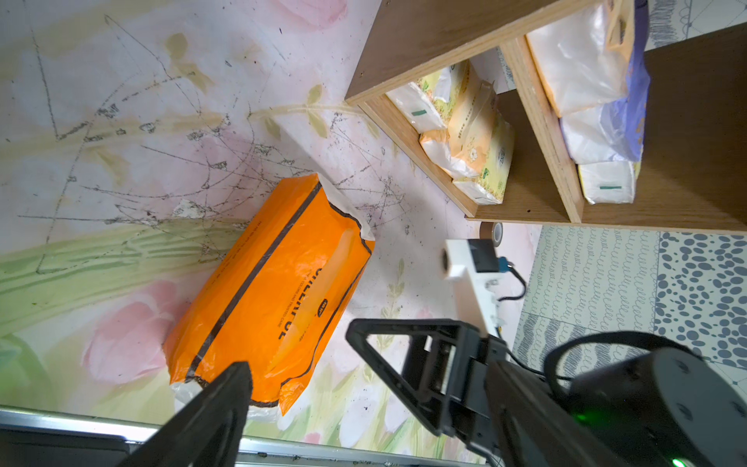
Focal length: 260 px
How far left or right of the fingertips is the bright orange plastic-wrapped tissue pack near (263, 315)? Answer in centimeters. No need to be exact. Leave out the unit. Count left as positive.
+7
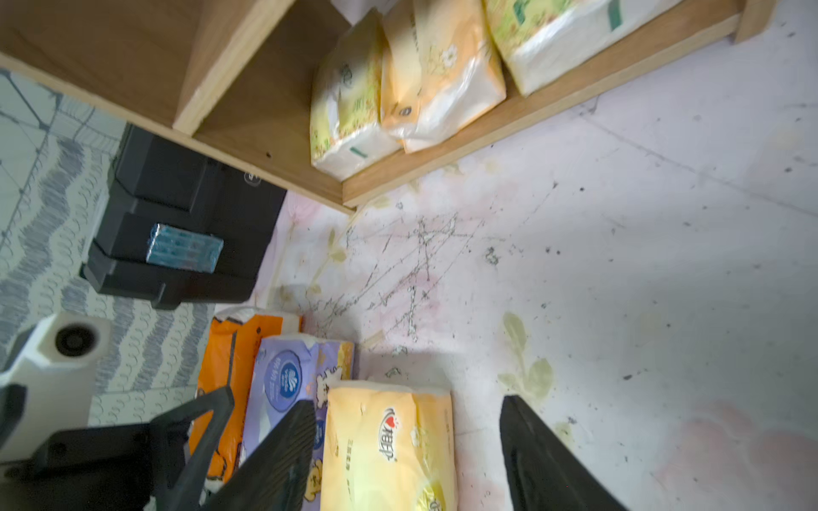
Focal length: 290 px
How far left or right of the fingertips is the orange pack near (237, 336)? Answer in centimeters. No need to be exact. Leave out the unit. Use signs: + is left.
+17
